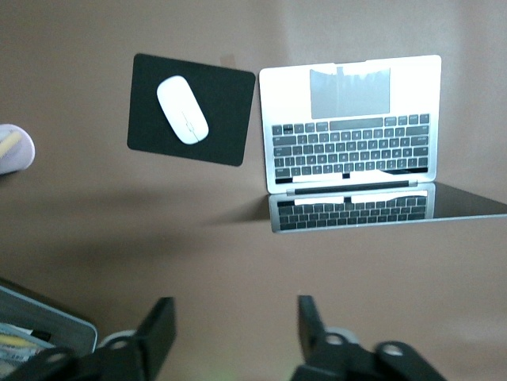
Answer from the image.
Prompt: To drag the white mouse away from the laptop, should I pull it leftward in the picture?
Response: Yes.

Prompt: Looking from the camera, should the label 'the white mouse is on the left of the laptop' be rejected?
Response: No.

